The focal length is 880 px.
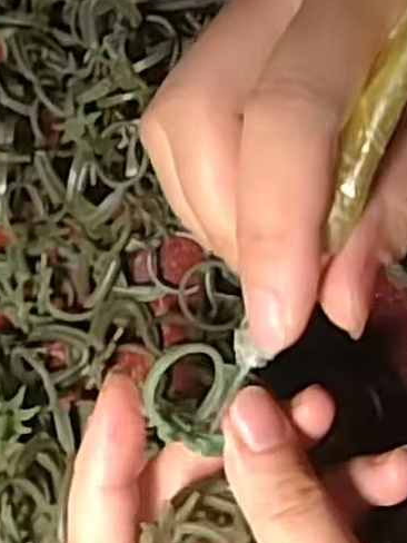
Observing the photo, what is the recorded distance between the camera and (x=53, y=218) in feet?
0.998

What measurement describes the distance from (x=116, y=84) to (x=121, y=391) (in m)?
0.119

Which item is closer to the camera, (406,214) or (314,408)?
(406,214)

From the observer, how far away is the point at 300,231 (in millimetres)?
175

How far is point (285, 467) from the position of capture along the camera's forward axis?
210 millimetres

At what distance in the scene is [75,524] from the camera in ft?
0.704

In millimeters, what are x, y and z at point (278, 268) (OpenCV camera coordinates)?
(15, -1, 179)

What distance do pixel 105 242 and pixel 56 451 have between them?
0.073m

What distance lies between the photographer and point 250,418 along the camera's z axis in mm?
216

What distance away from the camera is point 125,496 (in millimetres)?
215

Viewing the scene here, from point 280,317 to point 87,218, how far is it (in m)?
0.132

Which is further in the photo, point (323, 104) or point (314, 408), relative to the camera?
point (314, 408)

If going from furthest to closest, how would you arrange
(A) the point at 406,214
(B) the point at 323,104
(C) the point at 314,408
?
(C) the point at 314,408 → (A) the point at 406,214 → (B) the point at 323,104

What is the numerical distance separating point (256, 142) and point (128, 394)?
0.257 feet

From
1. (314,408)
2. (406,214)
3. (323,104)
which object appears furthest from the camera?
(314,408)

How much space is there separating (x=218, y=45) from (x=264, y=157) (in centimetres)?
3.6

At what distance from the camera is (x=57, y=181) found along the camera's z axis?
303mm

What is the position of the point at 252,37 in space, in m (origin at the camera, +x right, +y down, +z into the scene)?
(0.011, -0.052, 0.193)

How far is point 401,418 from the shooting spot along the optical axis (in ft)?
0.958

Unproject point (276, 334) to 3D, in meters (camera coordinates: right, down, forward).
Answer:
(0.015, 0.013, 0.183)

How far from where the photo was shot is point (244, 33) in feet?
0.635

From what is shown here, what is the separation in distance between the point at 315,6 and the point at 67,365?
16.1cm
